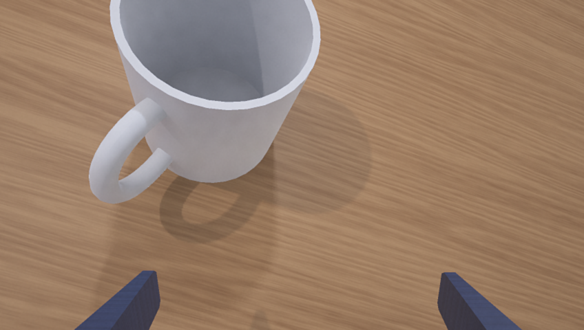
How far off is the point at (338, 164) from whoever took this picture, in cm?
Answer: about 23.5 cm
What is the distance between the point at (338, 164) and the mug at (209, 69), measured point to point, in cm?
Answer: about 10.2 cm
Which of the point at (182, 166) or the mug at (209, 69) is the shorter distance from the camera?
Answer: the point at (182, 166)
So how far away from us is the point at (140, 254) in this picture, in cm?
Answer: about 18.9 cm
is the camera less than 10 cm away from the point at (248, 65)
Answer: no
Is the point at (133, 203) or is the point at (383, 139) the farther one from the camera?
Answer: the point at (383, 139)
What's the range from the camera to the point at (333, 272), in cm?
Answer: about 21.2 cm
